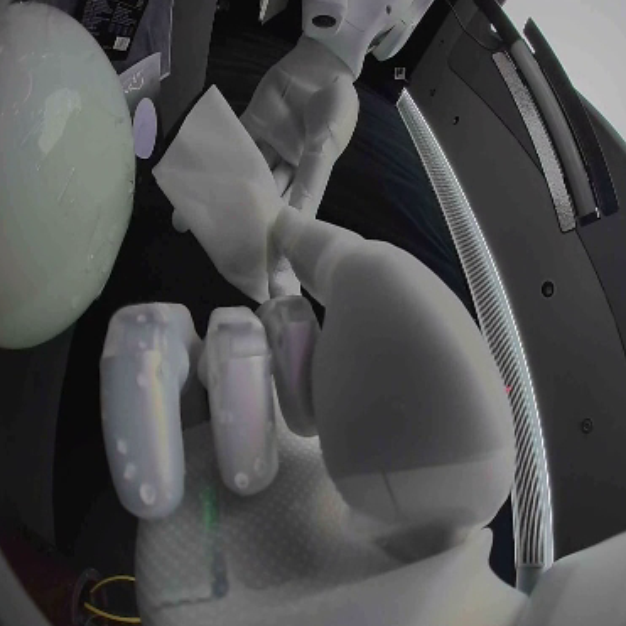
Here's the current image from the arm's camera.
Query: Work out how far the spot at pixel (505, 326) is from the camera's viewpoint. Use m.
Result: I'd say 1.059 m.
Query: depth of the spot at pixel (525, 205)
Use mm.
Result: About 947 mm from the camera.
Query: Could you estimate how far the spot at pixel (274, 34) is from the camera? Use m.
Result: Looks like 1.757 m.
